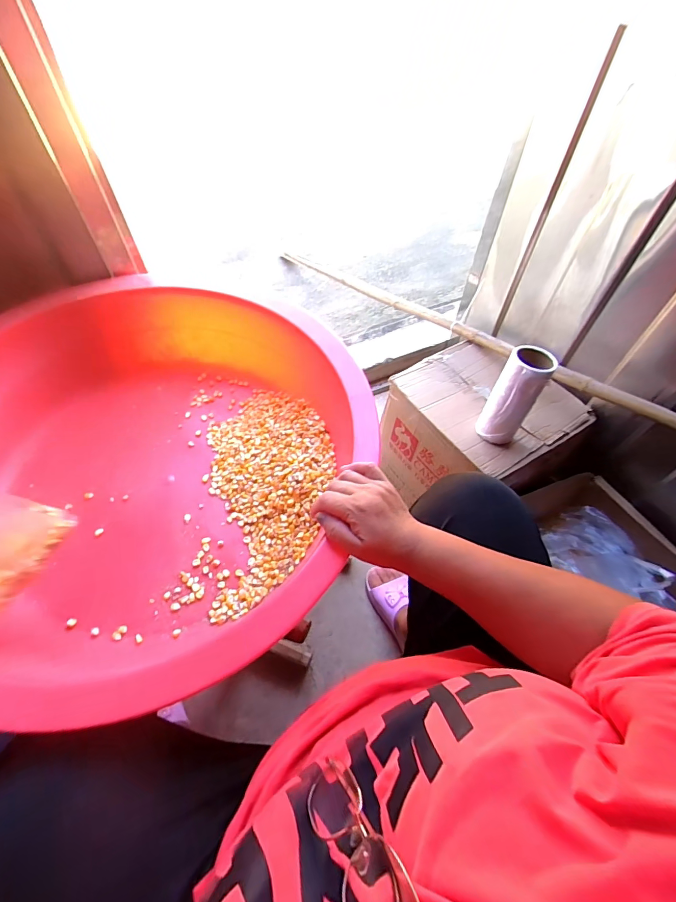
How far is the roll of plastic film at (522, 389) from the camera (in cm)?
69.7
